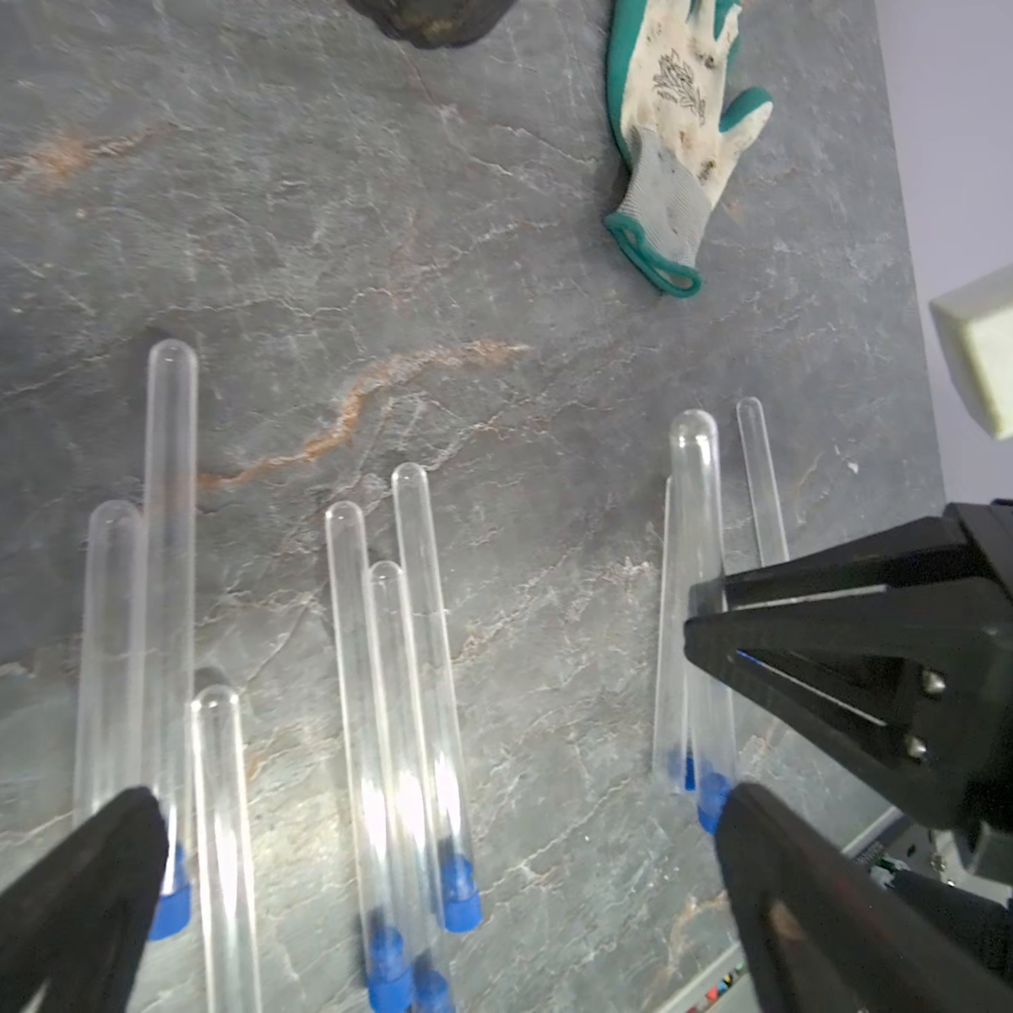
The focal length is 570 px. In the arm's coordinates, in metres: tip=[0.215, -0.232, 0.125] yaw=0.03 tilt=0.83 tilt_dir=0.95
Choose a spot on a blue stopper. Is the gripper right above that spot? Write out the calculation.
Blue stopper: at (177, 901)
Going straight down, the gripper lands at: (247, 714)
Offset right in the picture: about -0.020 m
Offset up in the picture: about -0.043 m
Picture right, in the arm's axes = (cos(yaw), sin(yaw)) = (cos(0.03), sin(0.03)) = (1.000, 0.030)
Picture up, in the arm's axes = (-sin(yaw), cos(yaw)) = (-0.030, 1.000)
Move = offset right * picture right + offset up * picture up = -0.020 * (1.000, 0.030) + (-0.043) * (-0.030, 1.000) = (-0.019, -0.044) m
New position = tip + move = (0.215, -0.232) + (-0.019, -0.044) = (0.196, -0.276) m
Length of the move = sqrt((-0.019)^2 + (-0.044)^2) = 0.048 m
Lined up (within 0.02 m)? 0.048 >= 0.02, so no
